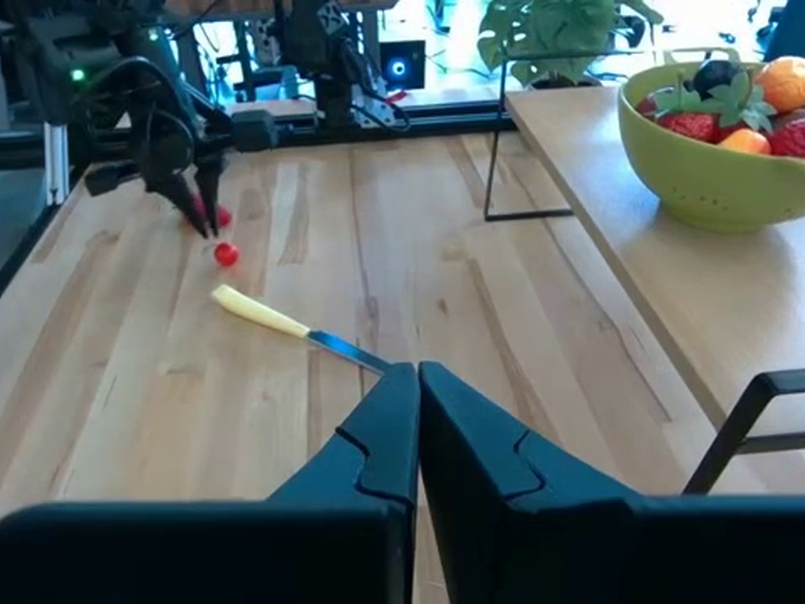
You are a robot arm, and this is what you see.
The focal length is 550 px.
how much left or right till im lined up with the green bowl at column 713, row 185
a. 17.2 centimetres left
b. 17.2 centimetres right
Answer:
b
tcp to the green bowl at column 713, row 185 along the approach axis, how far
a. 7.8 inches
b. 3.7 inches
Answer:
a
